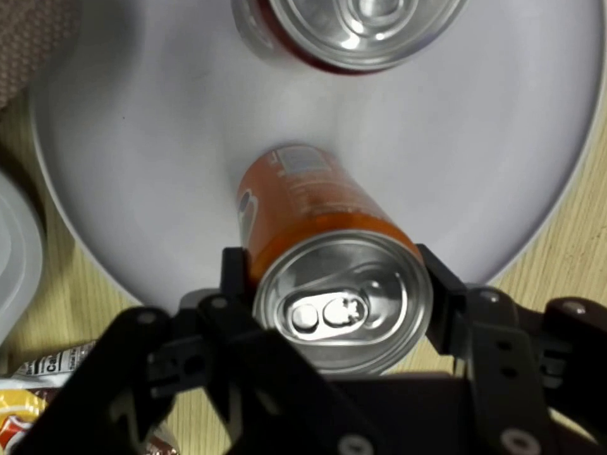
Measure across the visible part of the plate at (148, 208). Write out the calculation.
Real size ≈ 26.4 cm
Edge pixels: (37, 154), (582, 154)
Size in the image = 582 - 37 = 545 px
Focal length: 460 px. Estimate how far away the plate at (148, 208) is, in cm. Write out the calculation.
Distance = focal length * real size / size in the image = 460 * 26.4 / 545 = 22.3 cm
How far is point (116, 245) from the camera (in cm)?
23.4
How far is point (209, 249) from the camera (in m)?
0.246
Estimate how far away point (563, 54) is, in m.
0.218
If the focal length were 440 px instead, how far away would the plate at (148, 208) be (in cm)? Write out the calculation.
Distance = focal length * real size / size in the image = 440 * 26.4 / 545 = 21.3 cm
